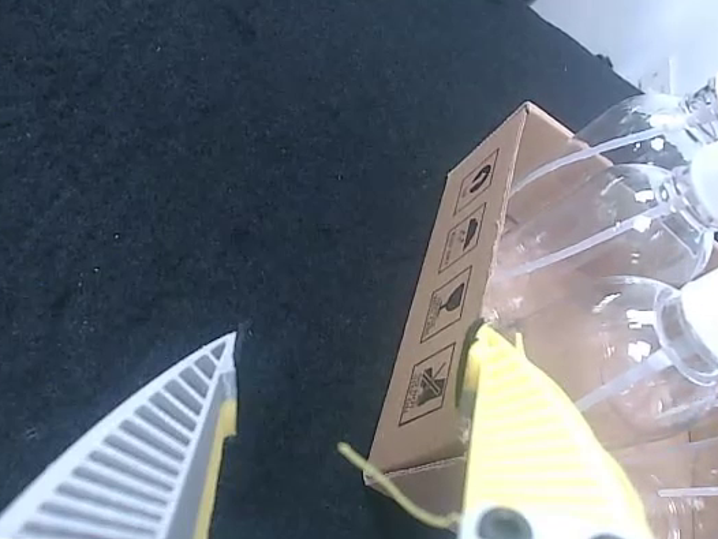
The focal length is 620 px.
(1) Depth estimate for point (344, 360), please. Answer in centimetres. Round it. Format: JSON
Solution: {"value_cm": 22}
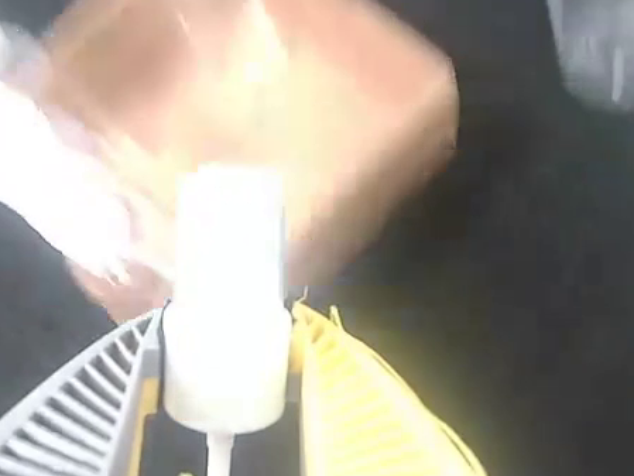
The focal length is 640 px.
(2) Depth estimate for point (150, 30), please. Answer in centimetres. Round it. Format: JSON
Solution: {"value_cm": 34}
